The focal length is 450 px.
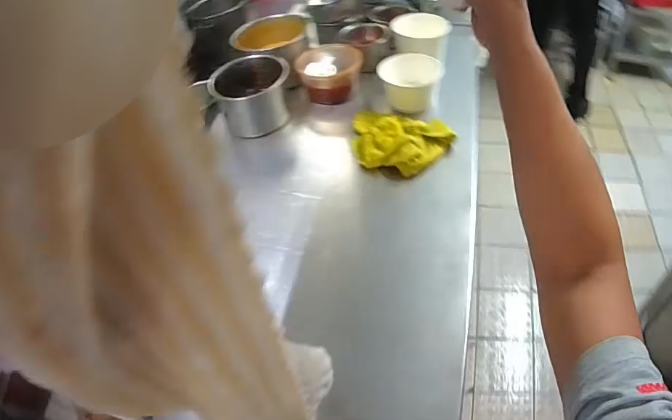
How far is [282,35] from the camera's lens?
1063mm

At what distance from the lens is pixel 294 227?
2.632 feet

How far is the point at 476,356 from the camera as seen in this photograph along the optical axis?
4.651ft

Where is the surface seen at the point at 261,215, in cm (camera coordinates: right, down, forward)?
(-14.0, 1.2, 83.7)

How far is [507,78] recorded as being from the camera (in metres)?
0.34

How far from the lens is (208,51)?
149.8cm

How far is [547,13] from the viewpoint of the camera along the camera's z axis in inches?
68.12

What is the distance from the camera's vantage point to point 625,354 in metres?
0.24

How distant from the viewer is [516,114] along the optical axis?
1.133ft

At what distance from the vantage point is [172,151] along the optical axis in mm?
95

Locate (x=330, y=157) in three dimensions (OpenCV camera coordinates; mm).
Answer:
(-12, -107, 906)
